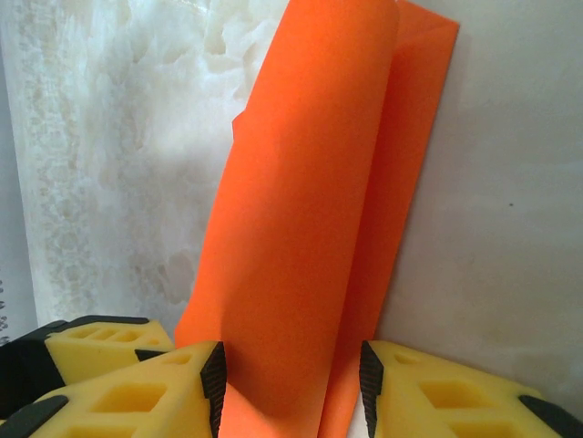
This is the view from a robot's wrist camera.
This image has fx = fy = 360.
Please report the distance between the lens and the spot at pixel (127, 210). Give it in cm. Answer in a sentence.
The z-distance from the camera to the spot at pixel (127, 210) is 22 cm.
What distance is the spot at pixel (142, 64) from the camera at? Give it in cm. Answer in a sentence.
Seen from the camera, the spot at pixel (142, 64) lies at a depth of 18 cm.
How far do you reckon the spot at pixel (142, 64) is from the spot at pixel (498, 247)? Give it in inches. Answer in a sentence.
The distance of the spot at pixel (142, 64) from the spot at pixel (498, 247) is about 7 in.
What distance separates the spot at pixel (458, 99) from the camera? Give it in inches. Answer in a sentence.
The spot at pixel (458, 99) lies at roughly 3 in from the camera.
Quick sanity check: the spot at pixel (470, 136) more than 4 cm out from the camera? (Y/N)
Y
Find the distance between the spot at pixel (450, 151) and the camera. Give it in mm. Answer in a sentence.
Measured from the camera, the spot at pixel (450, 151) is 77 mm away.
